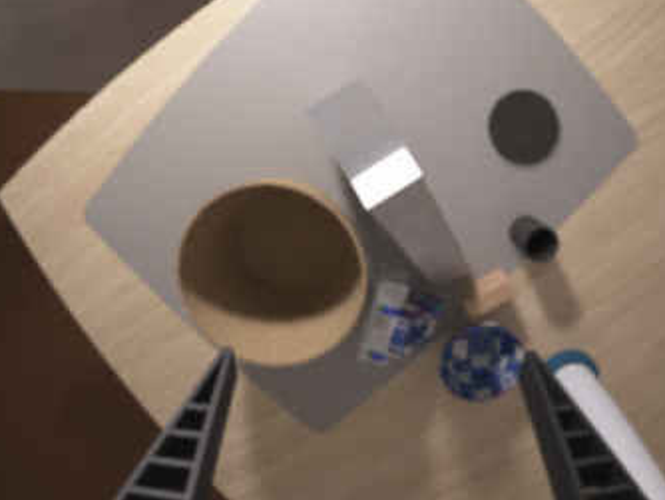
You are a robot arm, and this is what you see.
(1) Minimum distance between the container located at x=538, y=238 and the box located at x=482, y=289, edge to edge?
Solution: approximately 1.3in
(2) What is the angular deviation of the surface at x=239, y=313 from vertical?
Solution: approximately 8 deg
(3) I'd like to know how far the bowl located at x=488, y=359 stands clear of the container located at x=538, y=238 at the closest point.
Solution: approximately 3.4in
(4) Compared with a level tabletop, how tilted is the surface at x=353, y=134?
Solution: approximately 0 deg
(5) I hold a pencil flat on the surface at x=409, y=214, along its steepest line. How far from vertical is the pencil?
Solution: approximately 41 deg
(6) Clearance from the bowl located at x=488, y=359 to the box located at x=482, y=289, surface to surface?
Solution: approximately 0.4in
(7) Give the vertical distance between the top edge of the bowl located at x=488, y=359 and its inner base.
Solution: approximately 1.5in
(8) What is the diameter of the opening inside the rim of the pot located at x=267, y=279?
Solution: approximately 6.6in
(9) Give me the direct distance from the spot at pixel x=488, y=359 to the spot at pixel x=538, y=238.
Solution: approximately 6.6in
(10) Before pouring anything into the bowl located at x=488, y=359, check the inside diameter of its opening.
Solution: approximately 4.1in
